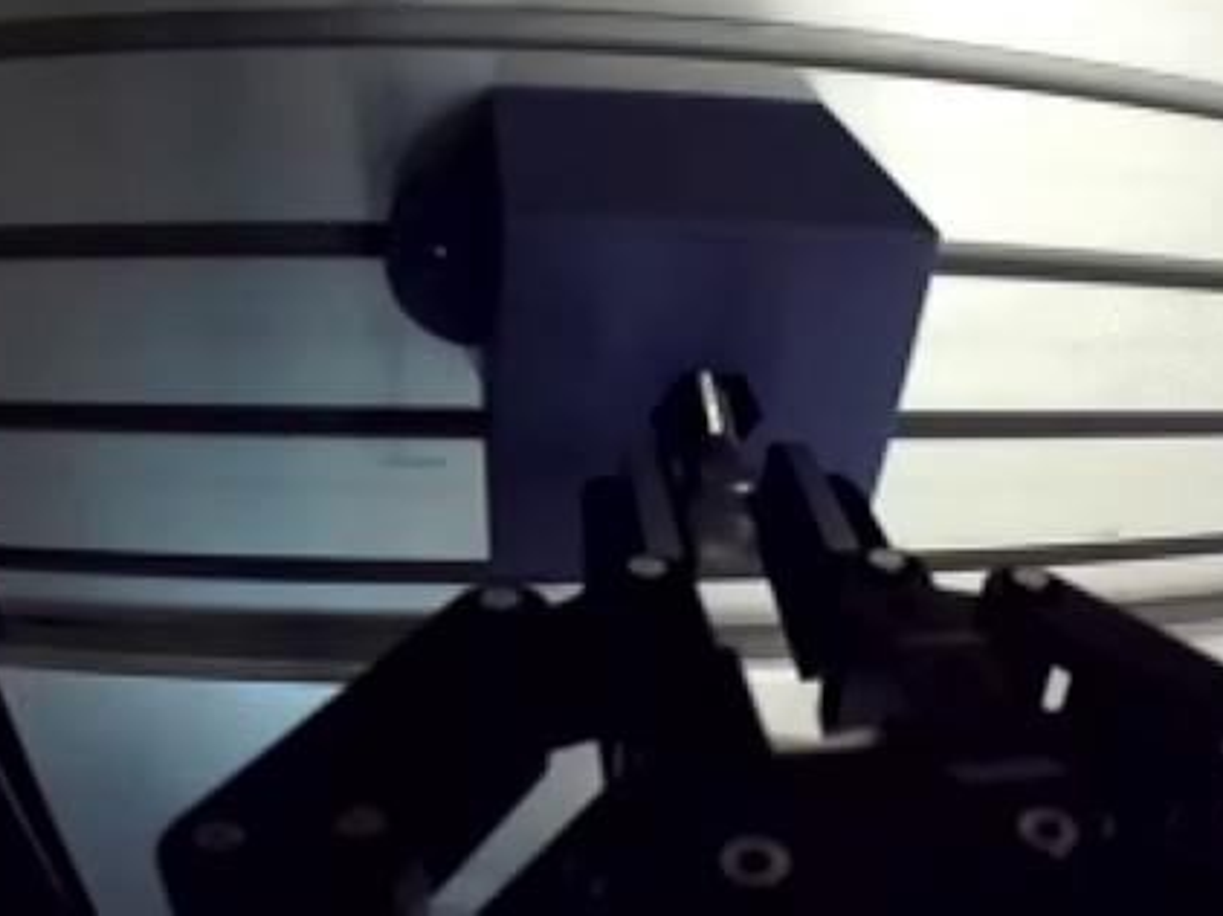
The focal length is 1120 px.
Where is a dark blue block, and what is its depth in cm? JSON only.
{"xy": [720, 239], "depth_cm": 18.0}
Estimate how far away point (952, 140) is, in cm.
24.6
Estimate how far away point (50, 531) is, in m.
0.293
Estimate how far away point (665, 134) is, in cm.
21.3
